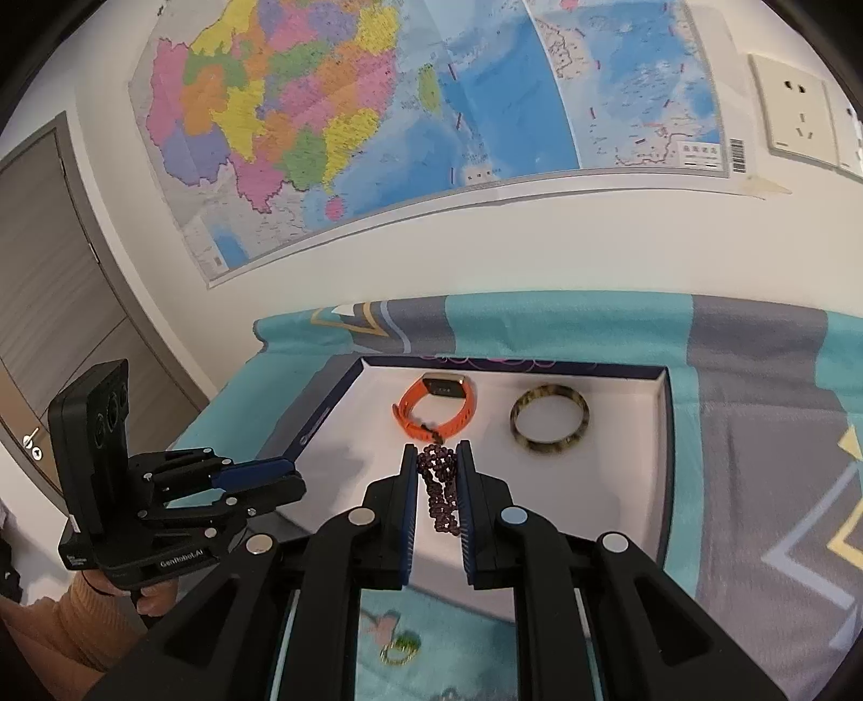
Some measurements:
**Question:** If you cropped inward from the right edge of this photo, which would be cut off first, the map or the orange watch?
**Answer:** The orange watch.

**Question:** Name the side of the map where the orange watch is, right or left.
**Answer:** Right.

